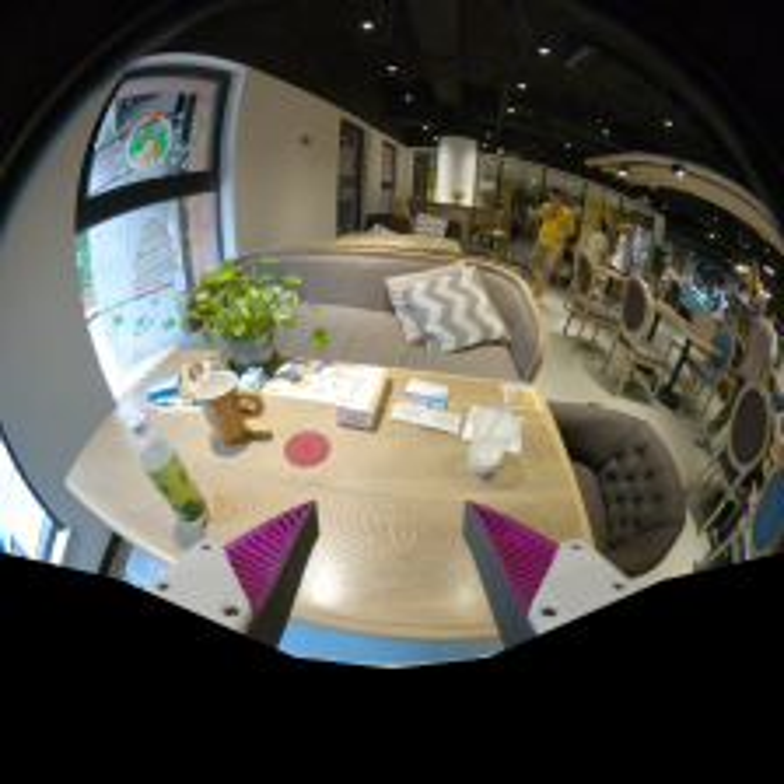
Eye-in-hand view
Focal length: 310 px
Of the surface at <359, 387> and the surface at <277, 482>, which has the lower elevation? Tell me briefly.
It's the surface at <277, 482>.

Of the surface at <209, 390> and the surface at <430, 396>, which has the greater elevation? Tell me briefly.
It's the surface at <209, 390>.

